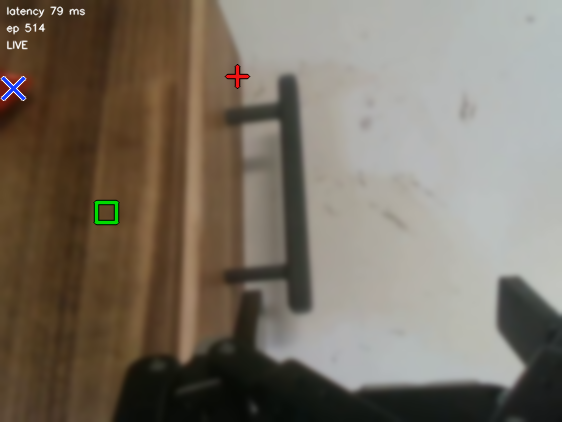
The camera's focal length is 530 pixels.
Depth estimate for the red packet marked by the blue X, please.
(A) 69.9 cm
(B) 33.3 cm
(B)
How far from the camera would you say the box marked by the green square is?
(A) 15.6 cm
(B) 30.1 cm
(B)
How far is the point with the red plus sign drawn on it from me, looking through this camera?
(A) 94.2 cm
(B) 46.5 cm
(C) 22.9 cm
(B)
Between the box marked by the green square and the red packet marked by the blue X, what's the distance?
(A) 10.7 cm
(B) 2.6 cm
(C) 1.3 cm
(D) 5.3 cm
(A)
